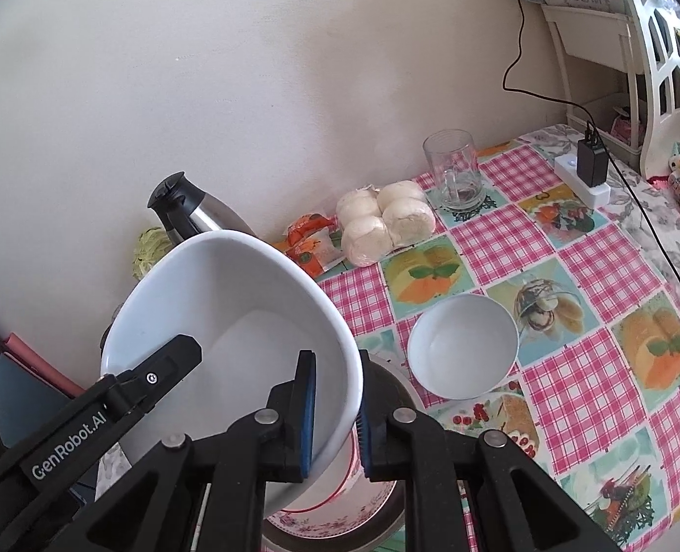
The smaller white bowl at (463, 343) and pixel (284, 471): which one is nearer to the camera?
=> pixel (284, 471)
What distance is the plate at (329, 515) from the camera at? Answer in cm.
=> 22.5
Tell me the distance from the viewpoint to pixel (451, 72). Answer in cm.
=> 46.1
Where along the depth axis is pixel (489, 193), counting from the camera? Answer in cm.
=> 46.0
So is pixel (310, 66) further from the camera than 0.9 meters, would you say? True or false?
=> false
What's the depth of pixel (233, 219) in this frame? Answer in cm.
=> 47.7
